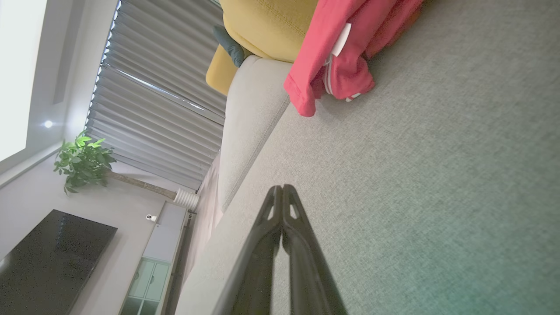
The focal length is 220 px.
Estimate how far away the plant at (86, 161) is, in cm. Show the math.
Actual size: about 71.0 cm
Opposite edges: (63, 174), (111, 149)
Size in the image = sqrt((111 - 63)^2 + (174 - 149)^2) = 54 px
Distance = focal length * actual size / size in the image = 220 * 71.0 / 54 = 289.3 cm
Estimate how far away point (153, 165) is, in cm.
406.2
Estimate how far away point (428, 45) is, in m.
0.165
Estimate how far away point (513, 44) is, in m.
0.115
